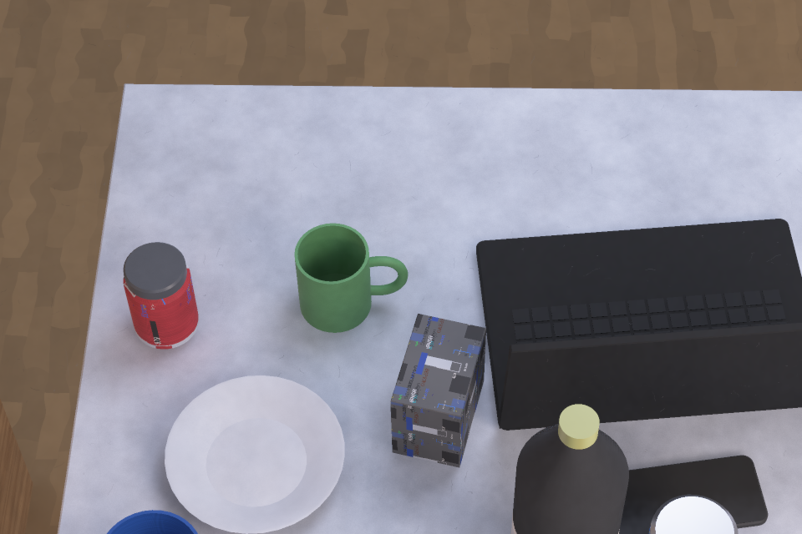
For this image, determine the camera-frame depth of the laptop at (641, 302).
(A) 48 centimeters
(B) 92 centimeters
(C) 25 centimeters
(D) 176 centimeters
(D)
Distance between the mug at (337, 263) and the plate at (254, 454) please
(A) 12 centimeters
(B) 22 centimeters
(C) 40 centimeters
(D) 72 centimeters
(B)
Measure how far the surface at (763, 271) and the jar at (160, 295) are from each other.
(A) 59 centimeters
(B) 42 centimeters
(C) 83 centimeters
(A)
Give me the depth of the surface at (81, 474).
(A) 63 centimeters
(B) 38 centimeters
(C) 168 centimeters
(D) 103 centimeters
(C)
